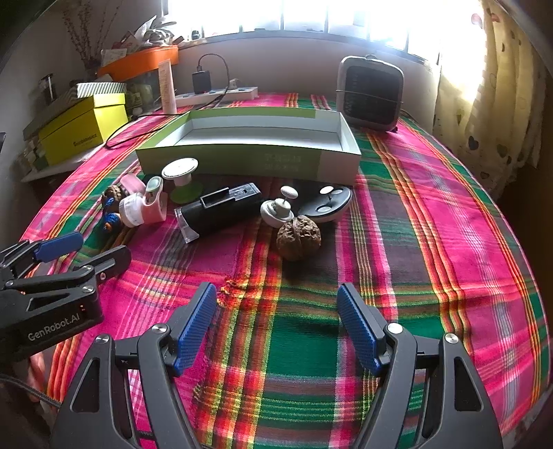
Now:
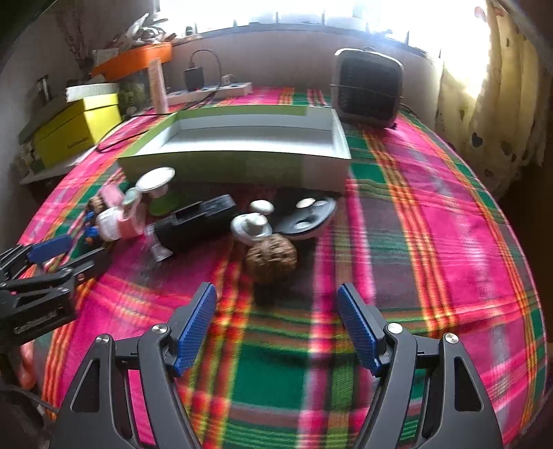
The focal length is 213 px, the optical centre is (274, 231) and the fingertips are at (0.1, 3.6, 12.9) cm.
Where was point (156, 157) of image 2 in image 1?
[177, 149]
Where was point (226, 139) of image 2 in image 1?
[240, 137]
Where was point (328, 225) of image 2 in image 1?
[345, 212]
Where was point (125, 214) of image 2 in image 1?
[147, 200]
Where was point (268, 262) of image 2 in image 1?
[299, 238]
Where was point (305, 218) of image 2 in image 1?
[325, 203]
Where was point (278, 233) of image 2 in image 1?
[304, 215]
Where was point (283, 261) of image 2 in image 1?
[313, 237]
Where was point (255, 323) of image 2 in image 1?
[286, 295]
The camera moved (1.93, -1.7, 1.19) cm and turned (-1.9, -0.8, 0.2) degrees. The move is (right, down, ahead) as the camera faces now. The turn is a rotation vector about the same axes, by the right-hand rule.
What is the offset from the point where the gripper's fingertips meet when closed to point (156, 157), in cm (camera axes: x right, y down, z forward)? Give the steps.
In image 1: (177, 149)
Lens distortion: too large to triangulate
Depth ≈ 17.5 cm
Right of the camera ≈ -11.6 cm
Down from the camera ≈ -7.2 cm
From the fingertips = (right, down, depth) - fingertips = (-11.6, -7.2, 17.5) - (0.1, 3.6, 12.9) = (-11.7, -10.8, 4.6) cm
Would the fingertips close on that exact spot? no
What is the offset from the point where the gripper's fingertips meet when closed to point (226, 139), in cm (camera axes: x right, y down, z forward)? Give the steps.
In image 1: (240, 137)
Lens distortion: too large to triangulate
Depth ≈ 25.7 cm
Right of the camera ≈ -6.4 cm
Down from the camera ≈ -12.2 cm
From the fingertips = (right, down, depth) - fingertips = (-6.4, -12.2, 25.7) - (0.1, 3.6, 12.9) = (-6.5, -15.8, 12.8) cm
Would the fingertips close on that exact spot? no
